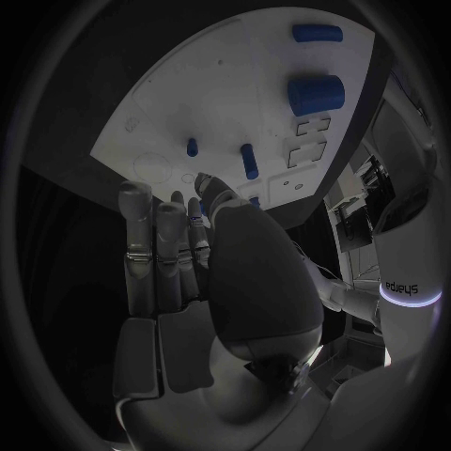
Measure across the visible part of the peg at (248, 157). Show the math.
True size: about 4.0 cm
Edges: (245, 144), (253, 178)
Apparent size = sqrt((253 - 245)^2 + (178 - 144)^2) = 35 px
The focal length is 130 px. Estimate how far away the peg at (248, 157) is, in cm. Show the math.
Depth = focal length * true size / apparent size = 130 * 4.0 / 35 = 14.9 cm
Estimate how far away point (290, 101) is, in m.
0.102
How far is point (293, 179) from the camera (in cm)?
24.7
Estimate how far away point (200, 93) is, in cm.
9.0
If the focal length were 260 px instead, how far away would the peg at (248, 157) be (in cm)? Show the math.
Depth = focal length * true size / apparent size = 260 * 4.0 / 35 = 29.7 cm
